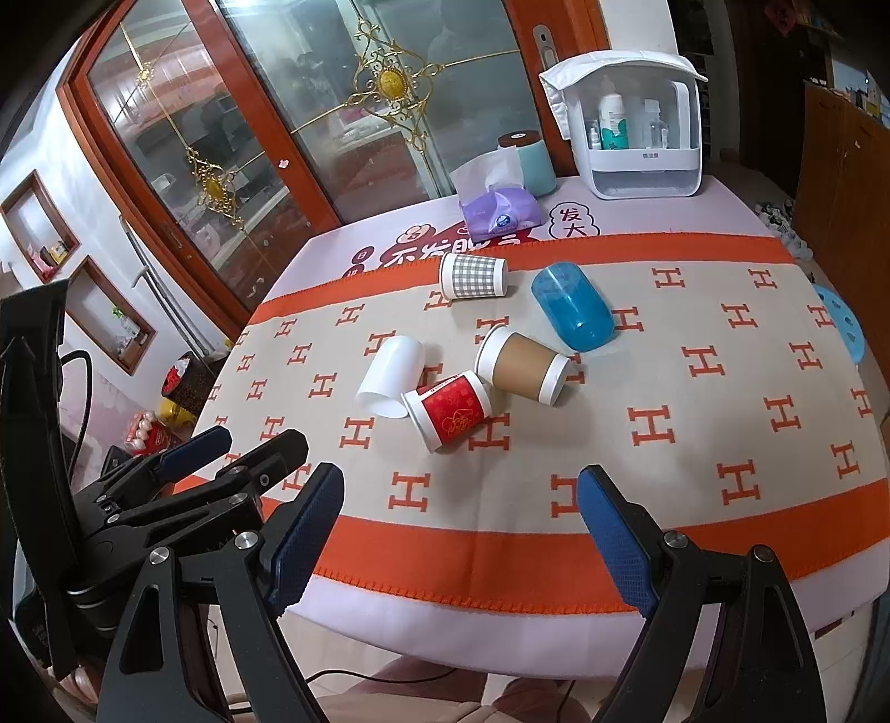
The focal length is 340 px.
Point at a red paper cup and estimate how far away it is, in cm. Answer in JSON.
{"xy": [446, 410], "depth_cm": 34.2}
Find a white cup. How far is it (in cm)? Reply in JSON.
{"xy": [394, 372], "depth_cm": 40.0}
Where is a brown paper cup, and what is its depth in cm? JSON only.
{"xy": [511, 362], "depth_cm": 34.5}
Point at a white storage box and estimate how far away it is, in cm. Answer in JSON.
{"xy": [613, 174], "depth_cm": 53.8}
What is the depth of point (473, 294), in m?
0.48
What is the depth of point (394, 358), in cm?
41.1
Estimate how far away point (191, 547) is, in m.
0.07
